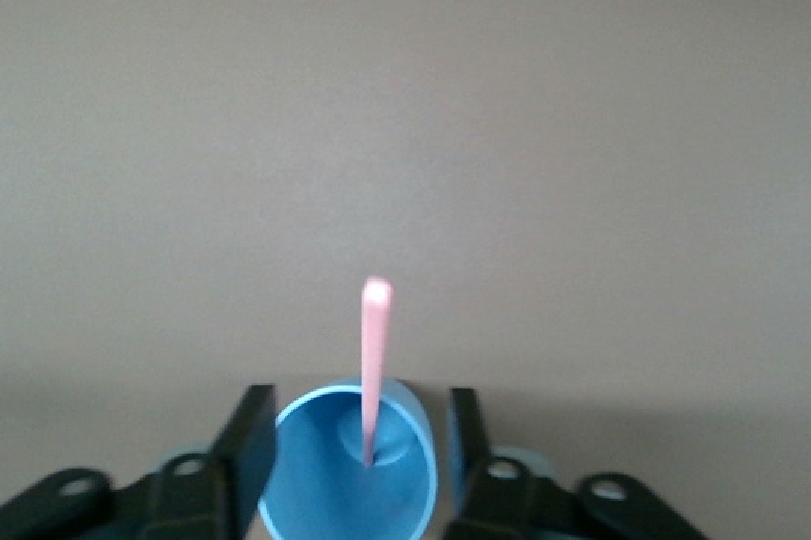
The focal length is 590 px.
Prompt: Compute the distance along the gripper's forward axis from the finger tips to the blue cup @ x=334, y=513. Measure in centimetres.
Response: Looking down the gripper's axis, the fingertips are behind the blue cup @ x=334, y=513 by 10.7 cm.

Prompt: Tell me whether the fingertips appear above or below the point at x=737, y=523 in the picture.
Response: In the picture, the fingertips are above the point at x=737, y=523.

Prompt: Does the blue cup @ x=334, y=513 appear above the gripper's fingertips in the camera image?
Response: No.

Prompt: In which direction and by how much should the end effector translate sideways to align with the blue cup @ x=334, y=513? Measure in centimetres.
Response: Laterally, the blue cup @ x=334, y=513 lies away from the gripper tips by 2.2 cm left.

